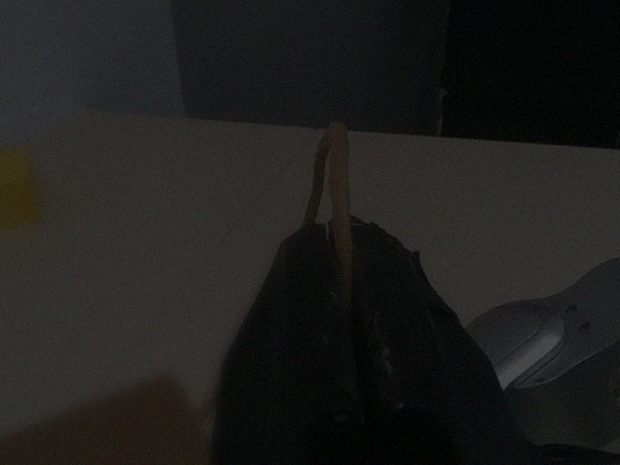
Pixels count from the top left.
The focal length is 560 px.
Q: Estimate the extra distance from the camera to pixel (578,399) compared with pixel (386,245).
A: 14.2 cm
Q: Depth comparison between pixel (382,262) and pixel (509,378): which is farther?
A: pixel (509,378)
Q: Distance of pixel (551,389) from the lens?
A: 22.0 cm
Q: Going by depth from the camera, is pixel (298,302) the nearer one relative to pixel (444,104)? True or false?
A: true
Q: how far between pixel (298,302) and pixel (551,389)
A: 18.6 cm
